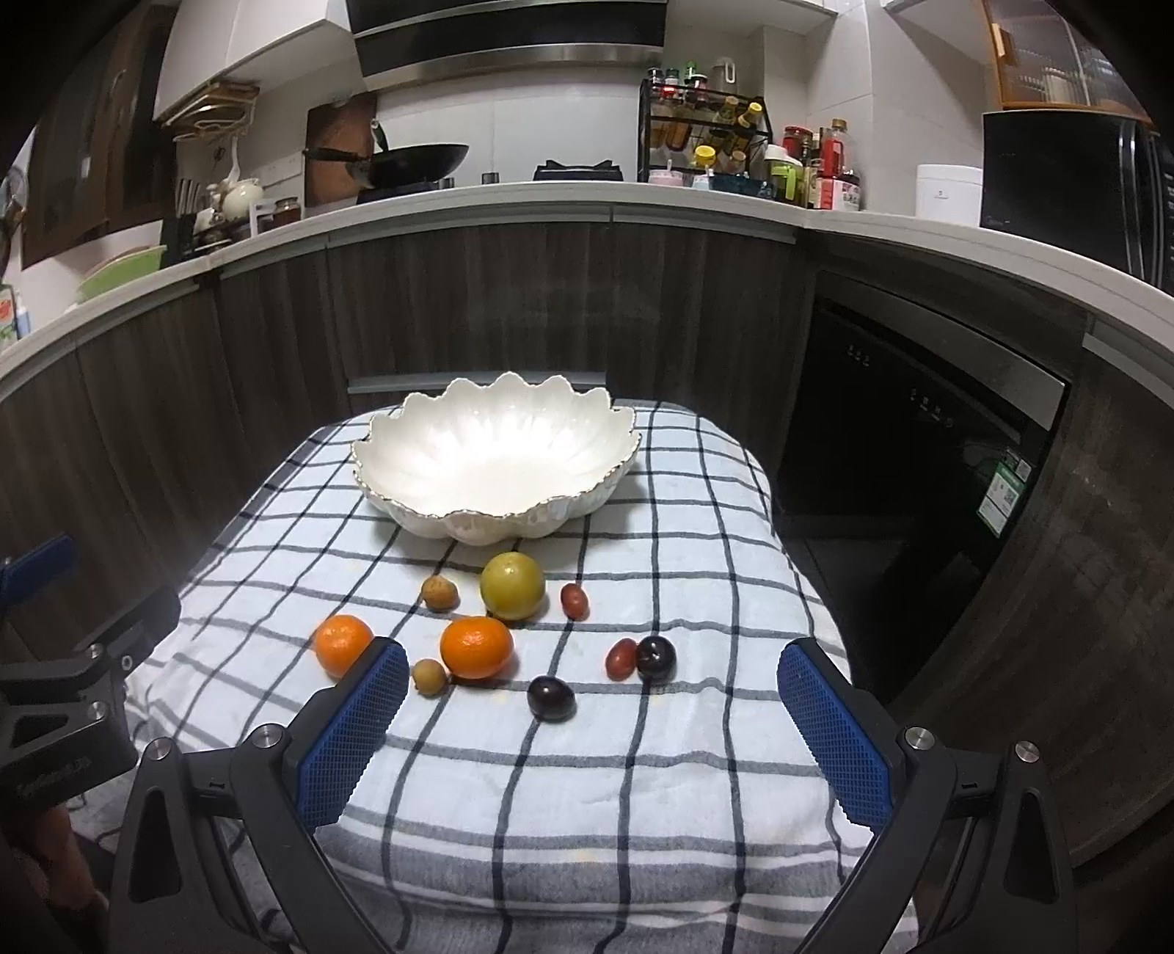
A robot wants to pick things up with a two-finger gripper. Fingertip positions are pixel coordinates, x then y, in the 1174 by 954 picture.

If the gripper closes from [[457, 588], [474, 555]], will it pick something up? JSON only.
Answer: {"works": false, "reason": "misses"}

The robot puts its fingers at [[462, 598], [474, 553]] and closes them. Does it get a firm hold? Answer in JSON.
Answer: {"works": false, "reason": "slips"}

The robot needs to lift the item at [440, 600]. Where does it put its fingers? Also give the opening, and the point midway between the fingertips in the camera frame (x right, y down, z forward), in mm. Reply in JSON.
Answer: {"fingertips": [[427, 623], [448, 574]], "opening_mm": 51, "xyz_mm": [-116, 69, 322]}

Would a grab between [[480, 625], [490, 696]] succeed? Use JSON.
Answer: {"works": true}

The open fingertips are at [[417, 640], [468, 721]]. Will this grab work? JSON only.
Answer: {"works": false, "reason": "slips"}

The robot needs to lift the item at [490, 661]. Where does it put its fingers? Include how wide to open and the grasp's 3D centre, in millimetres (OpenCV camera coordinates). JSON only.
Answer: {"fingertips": [[432, 674], [526, 642]], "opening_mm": 66, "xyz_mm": [-73, 98, 275]}

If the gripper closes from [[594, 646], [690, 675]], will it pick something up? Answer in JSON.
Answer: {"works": true}

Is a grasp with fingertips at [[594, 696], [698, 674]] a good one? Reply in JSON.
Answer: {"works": false, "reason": "slips"}

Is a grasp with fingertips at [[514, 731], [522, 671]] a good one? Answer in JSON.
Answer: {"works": false, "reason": "slips"}

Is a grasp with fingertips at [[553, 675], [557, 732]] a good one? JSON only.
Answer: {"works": true}

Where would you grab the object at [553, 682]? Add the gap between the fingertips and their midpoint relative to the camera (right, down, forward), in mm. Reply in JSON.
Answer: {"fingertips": [[547, 734], [554, 674]], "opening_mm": 43, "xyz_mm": [-25, 118, 254]}

